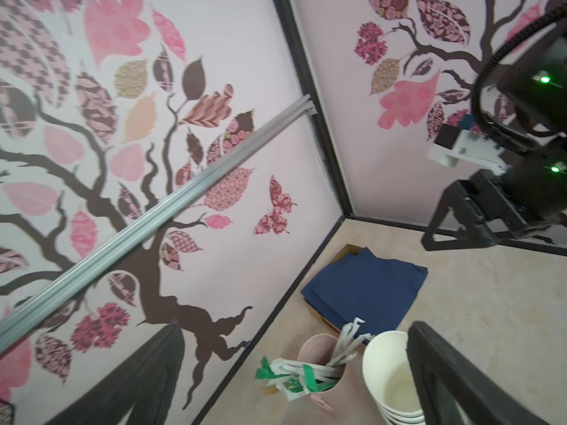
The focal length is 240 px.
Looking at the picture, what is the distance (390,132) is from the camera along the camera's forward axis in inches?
26.41

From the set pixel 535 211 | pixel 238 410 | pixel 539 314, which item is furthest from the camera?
pixel 238 410

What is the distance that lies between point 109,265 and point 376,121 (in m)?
0.706

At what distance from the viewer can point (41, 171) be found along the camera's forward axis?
373mm

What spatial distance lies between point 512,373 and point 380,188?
0.533m

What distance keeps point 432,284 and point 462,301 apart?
2.67 inches

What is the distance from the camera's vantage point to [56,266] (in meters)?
0.400

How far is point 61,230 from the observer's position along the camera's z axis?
399 mm

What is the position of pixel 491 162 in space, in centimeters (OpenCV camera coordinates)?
(23.7, -5.4, 26.0)

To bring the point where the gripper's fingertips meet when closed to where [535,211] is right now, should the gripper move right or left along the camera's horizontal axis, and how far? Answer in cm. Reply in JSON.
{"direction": "right", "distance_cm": 23.8}

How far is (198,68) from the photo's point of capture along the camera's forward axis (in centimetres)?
51.5

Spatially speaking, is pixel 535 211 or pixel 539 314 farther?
pixel 539 314

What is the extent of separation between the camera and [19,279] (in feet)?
1.227

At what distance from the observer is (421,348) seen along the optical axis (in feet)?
0.284

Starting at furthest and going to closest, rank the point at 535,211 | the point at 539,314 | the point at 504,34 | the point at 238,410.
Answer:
the point at 238,410, the point at 539,314, the point at 504,34, the point at 535,211

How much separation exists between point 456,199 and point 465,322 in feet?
1.257

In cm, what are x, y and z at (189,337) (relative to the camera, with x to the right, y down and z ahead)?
(-22.4, 27.9, 58.6)

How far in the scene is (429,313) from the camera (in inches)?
20.86

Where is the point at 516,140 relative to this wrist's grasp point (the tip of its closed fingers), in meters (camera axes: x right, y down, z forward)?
(0.238, -0.117, 0.139)

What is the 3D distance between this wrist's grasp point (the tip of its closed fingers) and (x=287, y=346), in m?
0.577

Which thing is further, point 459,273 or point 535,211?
point 459,273

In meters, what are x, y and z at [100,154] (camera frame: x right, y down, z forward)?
(-0.315, -0.095, 0.419)

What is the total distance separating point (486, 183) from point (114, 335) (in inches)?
24.90

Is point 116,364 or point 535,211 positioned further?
point 116,364

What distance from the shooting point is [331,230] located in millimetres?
936

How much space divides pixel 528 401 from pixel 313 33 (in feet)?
2.761

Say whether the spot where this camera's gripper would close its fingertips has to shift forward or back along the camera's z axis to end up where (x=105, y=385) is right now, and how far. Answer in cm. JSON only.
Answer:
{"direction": "back", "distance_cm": 3.0}
